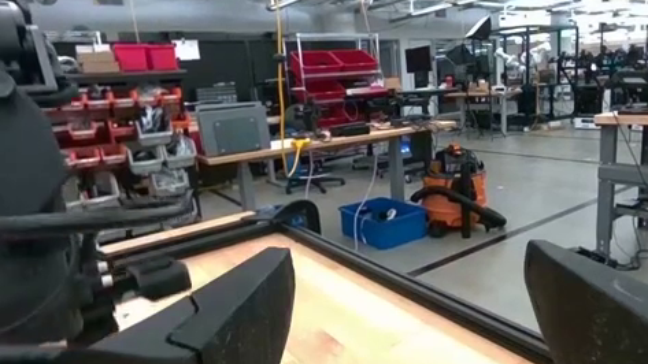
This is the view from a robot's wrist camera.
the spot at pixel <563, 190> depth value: 344.3 centimetres
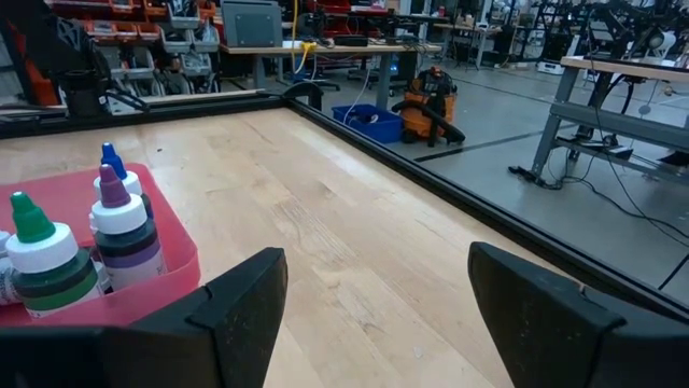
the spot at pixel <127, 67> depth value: 181.3 centimetres
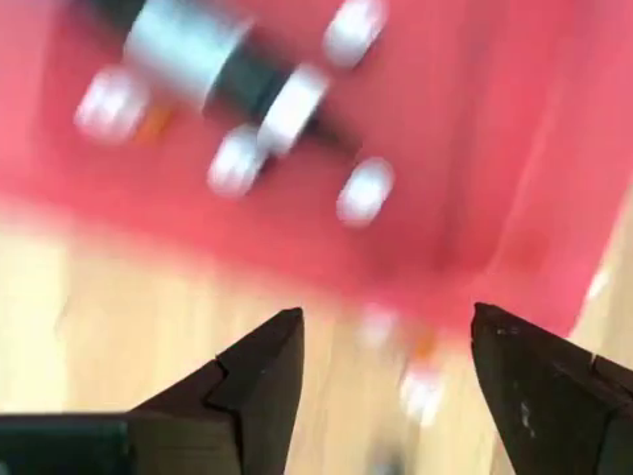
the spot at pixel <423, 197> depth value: 20.6 centimetres
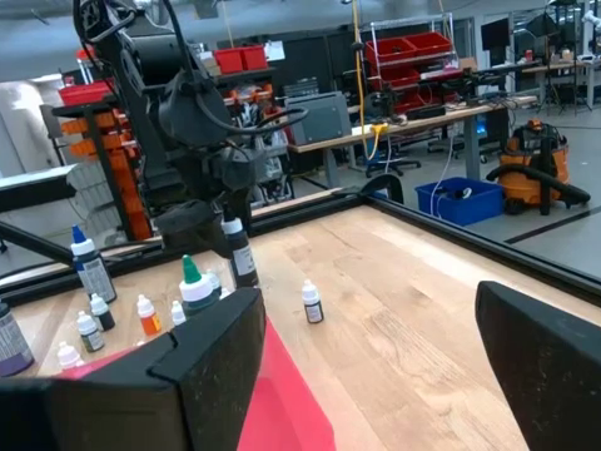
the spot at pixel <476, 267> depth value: 47.5 centimetres
